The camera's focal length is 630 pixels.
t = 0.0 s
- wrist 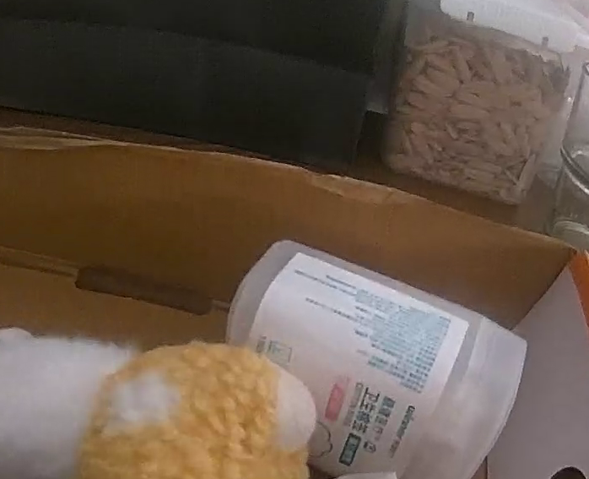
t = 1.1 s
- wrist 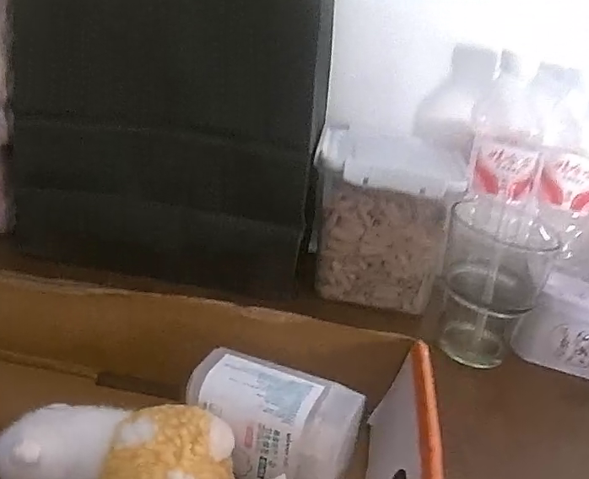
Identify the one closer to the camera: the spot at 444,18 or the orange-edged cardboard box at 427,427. orange-edged cardboard box at 427,427
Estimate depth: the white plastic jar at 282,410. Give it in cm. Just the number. 29.0
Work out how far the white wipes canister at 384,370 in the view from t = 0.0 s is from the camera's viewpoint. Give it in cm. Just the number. 16.5
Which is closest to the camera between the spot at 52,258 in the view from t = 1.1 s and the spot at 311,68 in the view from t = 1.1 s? spot at 311,68 in the view from t = 1.1 s
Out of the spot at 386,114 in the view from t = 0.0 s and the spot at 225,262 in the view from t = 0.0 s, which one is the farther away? spot at 386,114 in the view from t = 0.0 s
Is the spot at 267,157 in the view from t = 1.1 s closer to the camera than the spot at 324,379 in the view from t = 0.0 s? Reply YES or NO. NO
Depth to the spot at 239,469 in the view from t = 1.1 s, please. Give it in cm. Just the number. 29.1
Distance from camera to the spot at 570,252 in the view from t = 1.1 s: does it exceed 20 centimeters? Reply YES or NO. YES
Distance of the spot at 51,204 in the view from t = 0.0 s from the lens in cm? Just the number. 24.0
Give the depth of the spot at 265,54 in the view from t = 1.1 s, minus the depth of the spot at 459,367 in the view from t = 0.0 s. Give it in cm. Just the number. 28.3
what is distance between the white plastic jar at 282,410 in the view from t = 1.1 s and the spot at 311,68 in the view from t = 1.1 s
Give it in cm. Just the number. 25.3
